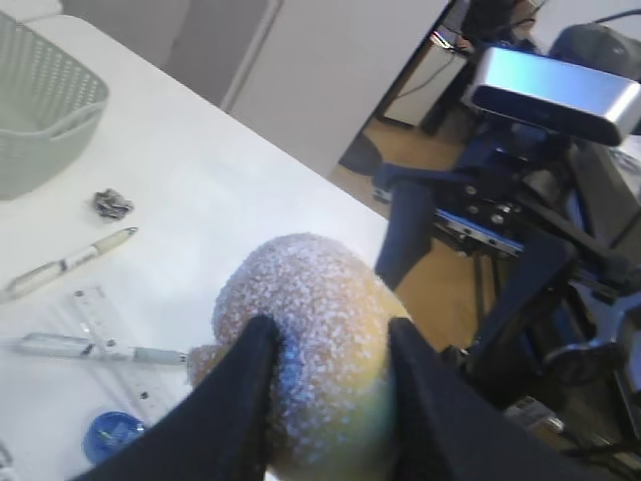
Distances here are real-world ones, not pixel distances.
Question: How much distance lies between the spot at column 403, row 393 and the spot at column 259, row 239, point to point?
Answer: 20.5 inches

Question: What's the camera-distance offset of the spot at column 259, row 239 beyond the spot at column 324, row 317?
Answer: 20.0 inches

Question: Could you estimate how far the spot at column 311, row 137 is from the camera?
Answer: 66.0 inches

